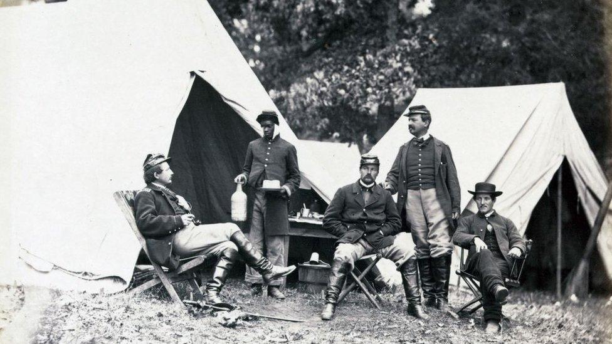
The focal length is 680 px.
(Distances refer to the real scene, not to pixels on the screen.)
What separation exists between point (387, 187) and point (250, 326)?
208cm

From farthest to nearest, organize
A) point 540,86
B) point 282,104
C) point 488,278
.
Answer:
point 282,104
point 540,86
point 488,278

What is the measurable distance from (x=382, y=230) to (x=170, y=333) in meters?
2.22

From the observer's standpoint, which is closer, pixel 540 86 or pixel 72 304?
pixel 72 304

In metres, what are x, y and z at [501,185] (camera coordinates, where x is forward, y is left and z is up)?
(7.63, -2.21, -0.15)

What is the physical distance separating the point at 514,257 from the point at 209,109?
3.77m

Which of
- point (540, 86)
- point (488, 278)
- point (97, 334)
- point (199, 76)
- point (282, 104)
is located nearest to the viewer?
point (97, 334)

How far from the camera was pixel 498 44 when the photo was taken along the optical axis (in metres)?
13.5

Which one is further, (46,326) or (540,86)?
(540,86)

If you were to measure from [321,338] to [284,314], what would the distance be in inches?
32.5

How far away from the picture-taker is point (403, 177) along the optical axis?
6469 millimetres

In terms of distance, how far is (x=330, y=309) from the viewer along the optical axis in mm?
5531

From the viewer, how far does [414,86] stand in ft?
44.7

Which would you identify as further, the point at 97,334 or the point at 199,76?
the point at 199,76

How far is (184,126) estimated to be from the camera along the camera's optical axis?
7.61 metres

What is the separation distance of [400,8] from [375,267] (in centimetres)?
891

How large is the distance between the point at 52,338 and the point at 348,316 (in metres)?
2.36

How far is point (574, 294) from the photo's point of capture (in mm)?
7668

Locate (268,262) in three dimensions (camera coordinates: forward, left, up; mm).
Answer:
(5816, 326, -777)

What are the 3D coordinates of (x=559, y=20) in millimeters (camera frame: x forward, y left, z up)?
(13062, -4901, 2920)

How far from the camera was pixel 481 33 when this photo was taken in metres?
13.6

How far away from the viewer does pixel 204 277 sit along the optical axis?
24.3ft

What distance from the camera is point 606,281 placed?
7918 millimetres
